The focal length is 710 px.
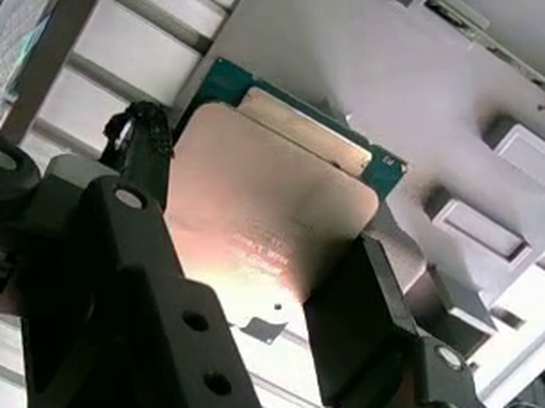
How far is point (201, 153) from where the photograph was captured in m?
0.142

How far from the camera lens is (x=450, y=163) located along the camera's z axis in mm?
381

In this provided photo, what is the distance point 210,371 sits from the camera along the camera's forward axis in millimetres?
81

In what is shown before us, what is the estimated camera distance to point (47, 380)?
10.3 centimetres

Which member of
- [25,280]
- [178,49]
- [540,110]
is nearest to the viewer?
[25,280]

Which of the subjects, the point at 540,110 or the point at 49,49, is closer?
the point at 49,49

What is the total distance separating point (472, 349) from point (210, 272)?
27.1 cm

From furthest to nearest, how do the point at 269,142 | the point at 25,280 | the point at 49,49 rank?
the point at 49,49
the point at 269,142
the point at 25,280

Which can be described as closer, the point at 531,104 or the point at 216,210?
the point at 216,210

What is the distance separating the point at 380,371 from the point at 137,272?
0.190 feet

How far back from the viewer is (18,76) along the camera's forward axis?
321 millimetres

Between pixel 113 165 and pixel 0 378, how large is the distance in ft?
1.097

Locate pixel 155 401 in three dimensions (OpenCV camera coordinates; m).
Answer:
(-0.013, 0.022, 0.077)

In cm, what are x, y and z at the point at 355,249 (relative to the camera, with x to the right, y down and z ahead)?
(1.8, 1.0, 15.5)

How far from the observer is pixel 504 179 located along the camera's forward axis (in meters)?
0.387

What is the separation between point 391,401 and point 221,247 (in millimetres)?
51

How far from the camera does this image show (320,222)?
0.152 m

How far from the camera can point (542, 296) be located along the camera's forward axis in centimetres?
43.1

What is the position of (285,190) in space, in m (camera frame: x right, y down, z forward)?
(0.002, -0.003, 0.147)

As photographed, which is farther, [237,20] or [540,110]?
[540,110]

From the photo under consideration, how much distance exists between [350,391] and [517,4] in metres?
0.267

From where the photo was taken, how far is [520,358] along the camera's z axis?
17.87 inches

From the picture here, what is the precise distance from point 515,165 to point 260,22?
0.484 feet
